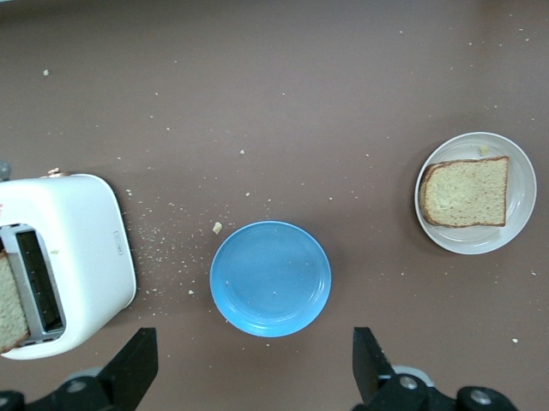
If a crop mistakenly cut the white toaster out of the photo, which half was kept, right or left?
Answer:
right
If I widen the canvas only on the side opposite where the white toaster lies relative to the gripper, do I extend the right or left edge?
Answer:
right
